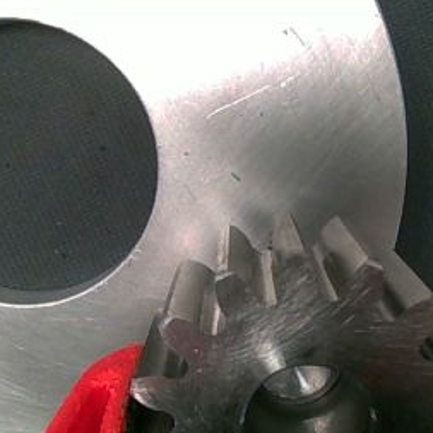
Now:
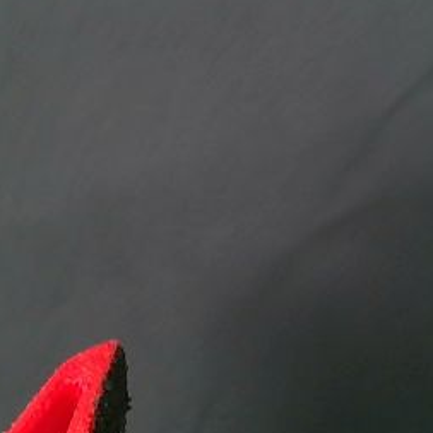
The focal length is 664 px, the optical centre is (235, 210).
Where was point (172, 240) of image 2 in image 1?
out of view
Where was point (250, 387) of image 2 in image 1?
out of view
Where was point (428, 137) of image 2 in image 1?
out of view
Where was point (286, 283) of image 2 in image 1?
out of view
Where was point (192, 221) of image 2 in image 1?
out of view
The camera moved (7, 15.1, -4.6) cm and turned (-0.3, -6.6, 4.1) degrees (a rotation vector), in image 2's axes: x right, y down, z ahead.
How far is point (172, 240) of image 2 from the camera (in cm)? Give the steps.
Match in image 1: out of view, so can't triangulate
Depth ≈ 19.8 cm
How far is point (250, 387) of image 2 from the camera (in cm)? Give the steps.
Match in image 1: out of view, so can't triangulate
Depth ≈ 20.5 cm
